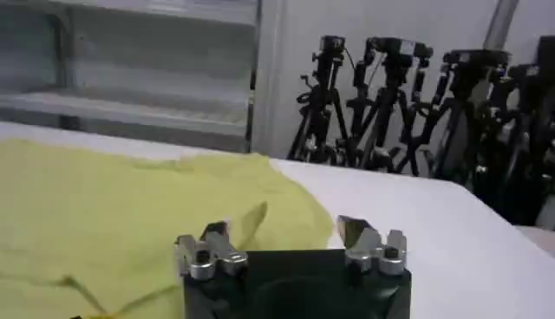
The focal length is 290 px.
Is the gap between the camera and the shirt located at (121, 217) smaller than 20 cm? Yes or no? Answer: no
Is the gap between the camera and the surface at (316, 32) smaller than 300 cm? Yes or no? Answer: yes
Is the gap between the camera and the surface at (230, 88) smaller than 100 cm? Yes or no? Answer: no
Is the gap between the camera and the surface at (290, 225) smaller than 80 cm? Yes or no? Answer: yes
